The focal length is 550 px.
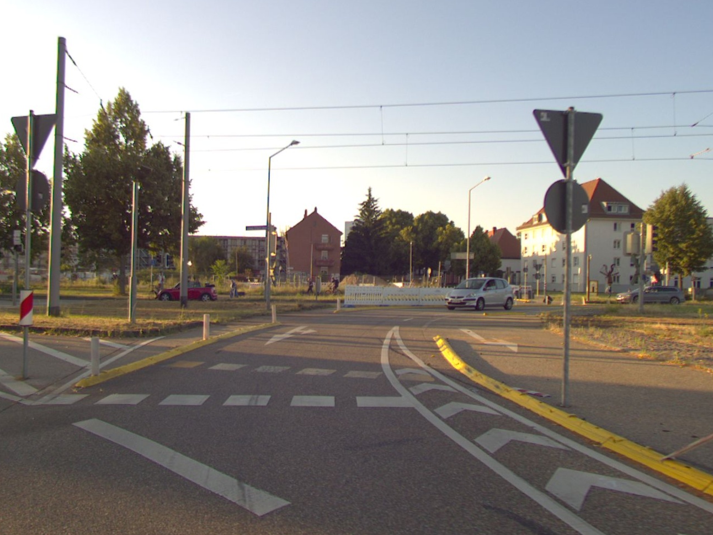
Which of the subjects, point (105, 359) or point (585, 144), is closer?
point (585, 144)

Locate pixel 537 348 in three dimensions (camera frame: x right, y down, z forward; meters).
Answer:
(3.64, 1.59, 11.59)

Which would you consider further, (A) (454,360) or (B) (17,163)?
(B) (17,163)

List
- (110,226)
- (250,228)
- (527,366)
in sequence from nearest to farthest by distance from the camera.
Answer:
(527,366) < (250,228) < (110,226)

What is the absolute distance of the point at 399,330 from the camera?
50.7ft

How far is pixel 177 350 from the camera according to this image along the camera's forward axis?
9750 millimetres

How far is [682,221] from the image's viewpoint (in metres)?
62.2

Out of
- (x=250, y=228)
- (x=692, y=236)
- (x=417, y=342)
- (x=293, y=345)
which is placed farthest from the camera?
(x=692, y=236)

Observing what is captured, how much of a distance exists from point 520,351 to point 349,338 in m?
3.86

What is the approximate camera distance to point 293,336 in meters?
13.3

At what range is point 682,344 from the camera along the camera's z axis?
11.3 meters

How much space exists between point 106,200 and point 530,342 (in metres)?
35.1

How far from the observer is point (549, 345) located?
11956mm

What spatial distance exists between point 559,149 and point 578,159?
0.75 feet

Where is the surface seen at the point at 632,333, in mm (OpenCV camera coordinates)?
(6553, 1538, 13900)

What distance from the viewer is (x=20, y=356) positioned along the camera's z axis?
946 centimetres

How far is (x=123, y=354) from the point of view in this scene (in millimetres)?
9831

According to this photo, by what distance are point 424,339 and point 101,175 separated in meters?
31.2

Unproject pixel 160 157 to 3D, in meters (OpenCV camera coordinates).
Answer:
(-14.89, -8.09, 40.50)

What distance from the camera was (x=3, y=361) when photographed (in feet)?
29.6

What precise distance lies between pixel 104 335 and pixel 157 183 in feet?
96.3

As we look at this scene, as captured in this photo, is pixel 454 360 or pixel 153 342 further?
pixel 153 342

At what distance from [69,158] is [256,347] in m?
35.0
